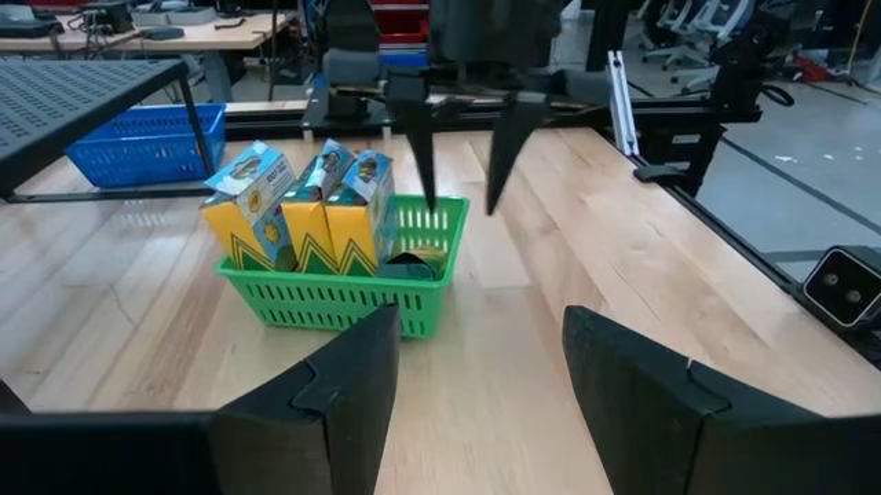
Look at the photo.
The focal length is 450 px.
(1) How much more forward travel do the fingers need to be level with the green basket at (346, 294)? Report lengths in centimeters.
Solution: Approx. 15.5cm.
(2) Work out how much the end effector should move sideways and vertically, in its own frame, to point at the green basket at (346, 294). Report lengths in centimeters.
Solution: It's 7.2cm left and 6.5cm down.
